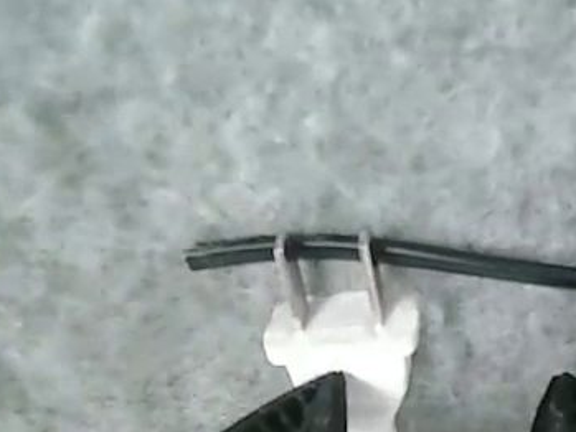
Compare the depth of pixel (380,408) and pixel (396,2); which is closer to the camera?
Pixel (396,2).
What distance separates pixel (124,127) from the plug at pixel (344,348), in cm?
4.9 centimetres.
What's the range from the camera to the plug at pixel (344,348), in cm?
12.4 centimetres.
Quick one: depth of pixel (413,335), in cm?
12.3 centimetres.
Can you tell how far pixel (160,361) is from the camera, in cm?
13.2 centimetres.
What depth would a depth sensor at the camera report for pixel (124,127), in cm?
11.8 centimetres.
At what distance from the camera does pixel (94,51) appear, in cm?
11.4 centimetres.
